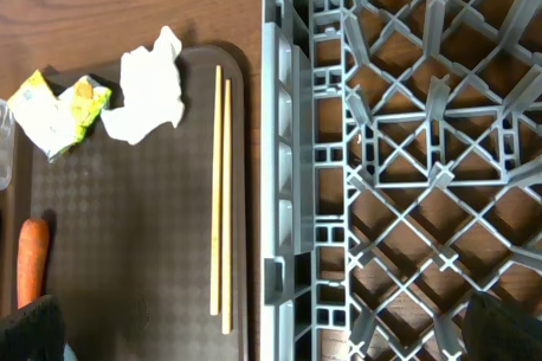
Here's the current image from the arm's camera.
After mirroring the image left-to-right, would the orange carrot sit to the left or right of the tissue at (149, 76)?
right

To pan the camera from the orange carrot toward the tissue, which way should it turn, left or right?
right

